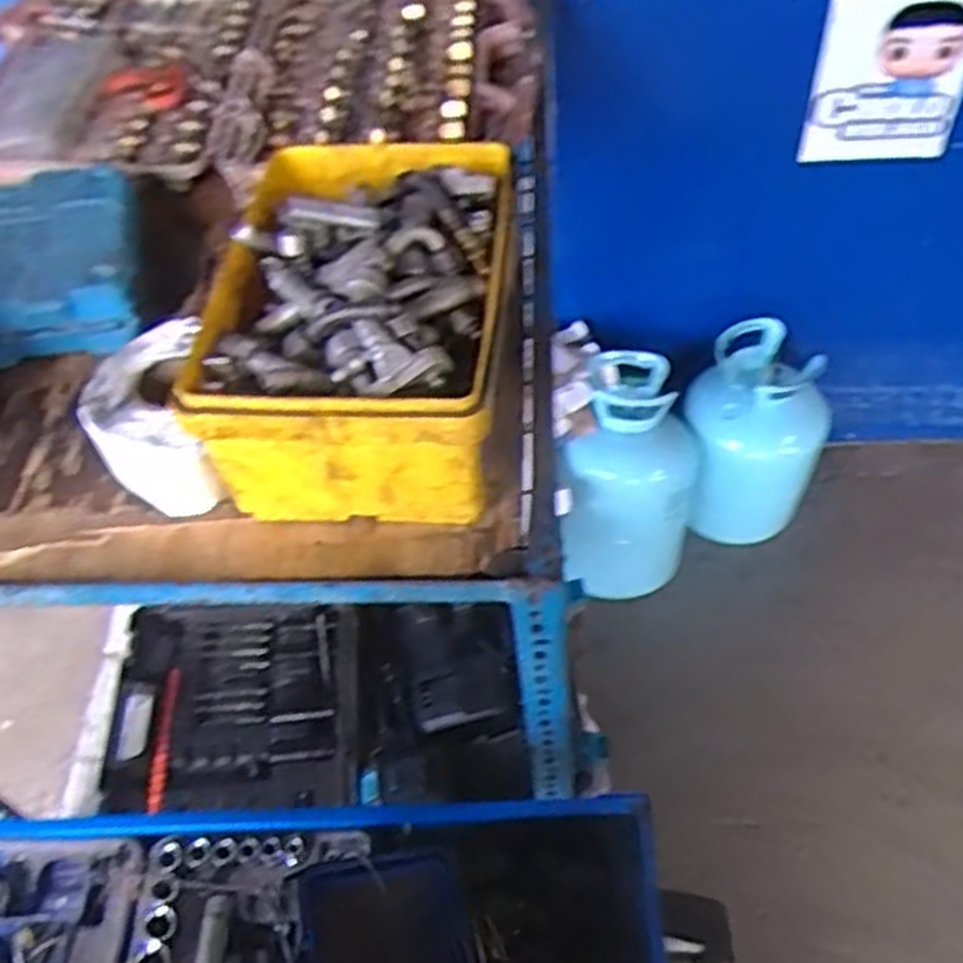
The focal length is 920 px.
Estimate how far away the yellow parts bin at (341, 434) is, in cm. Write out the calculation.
Opposite edges: (343, 146), (343, 522)
Real size ≈ 27.5 cm
Size in pixels = 522 − 146 = 376 px
Distance = focal length × real size ÷ size in pixels = 920 × 27.5 ÷ 376 = 67.3 cm
